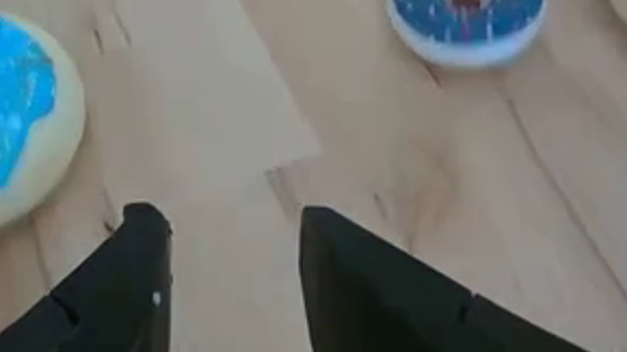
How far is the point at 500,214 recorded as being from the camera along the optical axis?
221 millimetres

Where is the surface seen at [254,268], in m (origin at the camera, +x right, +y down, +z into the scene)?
(-0.018, 0.028, 0.214)

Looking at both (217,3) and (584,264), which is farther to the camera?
(217,3)

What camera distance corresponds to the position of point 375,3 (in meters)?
0.26

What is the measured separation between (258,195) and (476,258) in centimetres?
6.5

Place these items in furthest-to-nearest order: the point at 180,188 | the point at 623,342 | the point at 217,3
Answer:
the point at 217,3 → the point at 180,188 → the point at 623,342

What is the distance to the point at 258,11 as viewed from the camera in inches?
10.12

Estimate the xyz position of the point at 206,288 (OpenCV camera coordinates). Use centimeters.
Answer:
(-3.2, 3.3, 21.2)

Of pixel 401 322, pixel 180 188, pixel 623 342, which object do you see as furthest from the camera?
pixel 180 188

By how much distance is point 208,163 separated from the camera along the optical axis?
0.755 feet

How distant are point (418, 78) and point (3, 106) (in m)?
0.14

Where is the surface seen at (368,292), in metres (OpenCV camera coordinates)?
(0.006, 0.013, 0.082)

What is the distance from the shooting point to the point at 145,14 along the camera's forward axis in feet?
0.85

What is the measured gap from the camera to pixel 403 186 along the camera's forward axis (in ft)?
0.74

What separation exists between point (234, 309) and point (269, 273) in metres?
0.01

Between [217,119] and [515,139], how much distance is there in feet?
0.30

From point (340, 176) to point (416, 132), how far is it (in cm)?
2.8

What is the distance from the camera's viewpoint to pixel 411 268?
0.09 m

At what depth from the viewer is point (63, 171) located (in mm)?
220

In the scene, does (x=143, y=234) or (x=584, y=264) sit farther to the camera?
(x=584, y=264)

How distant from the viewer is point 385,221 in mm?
221

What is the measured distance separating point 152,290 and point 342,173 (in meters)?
0.15

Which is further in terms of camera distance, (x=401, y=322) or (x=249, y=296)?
(x=249, y=296)
